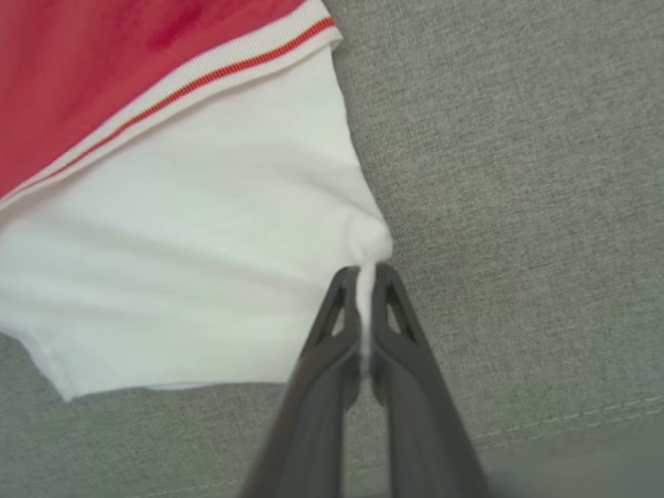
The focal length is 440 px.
If this photo were flipped horizontally, which side would the white sleeve fabric at (x=150, y=271) be on, right or left?
=> Right
With 12 o'clock as straight ahead, which is closer to the direction of the white sleeve fabric at (x=150, y=271) for a viewer at the camera looking where it looks: 9 o'clock or 3 o'clock?
=> 9 o'clock
